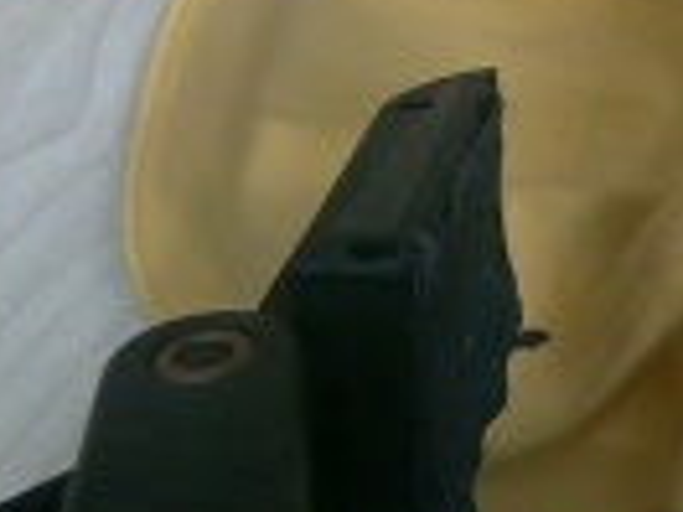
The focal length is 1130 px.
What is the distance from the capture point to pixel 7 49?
0.260 m

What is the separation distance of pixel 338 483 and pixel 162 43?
6.78 inches

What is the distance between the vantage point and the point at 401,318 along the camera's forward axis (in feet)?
0.252

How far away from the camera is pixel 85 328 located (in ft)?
0.841

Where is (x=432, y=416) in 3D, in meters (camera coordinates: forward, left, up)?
(0.080, -0.006, -0.011)

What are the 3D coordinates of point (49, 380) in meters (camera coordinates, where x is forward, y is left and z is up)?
(0.258, 0.058, -0.025)

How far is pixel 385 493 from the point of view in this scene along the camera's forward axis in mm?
81

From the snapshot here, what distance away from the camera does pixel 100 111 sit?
256 millimetres

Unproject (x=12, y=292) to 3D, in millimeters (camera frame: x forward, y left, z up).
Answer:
(260, 66, -7)

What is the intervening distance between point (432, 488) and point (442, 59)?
85 millimetres

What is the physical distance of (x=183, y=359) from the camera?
0.257ft

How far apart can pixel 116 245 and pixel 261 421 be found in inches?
7.52

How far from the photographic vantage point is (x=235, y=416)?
71mm

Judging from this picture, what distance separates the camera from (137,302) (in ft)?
0.813

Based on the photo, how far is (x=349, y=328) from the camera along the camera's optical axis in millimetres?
78
